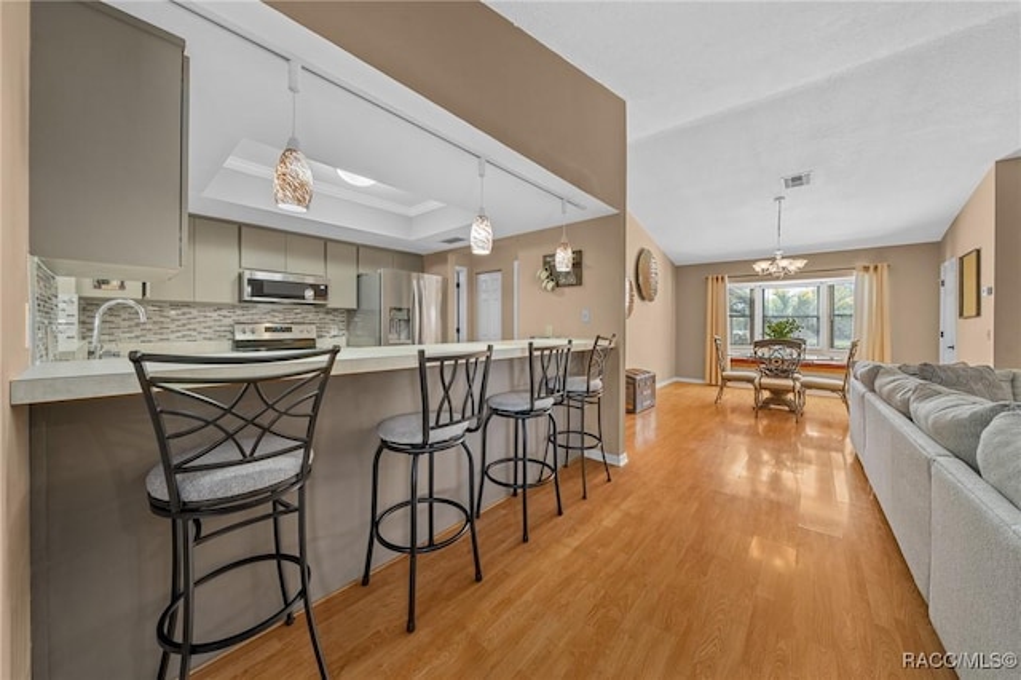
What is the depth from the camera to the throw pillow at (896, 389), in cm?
210.9
